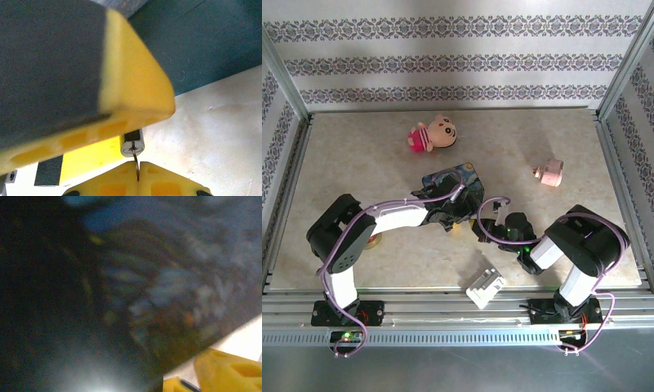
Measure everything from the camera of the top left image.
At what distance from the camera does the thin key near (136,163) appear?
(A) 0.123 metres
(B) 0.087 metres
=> (B)
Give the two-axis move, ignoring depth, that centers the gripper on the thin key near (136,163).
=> Left 0.000 metres and up 0.008 metres.
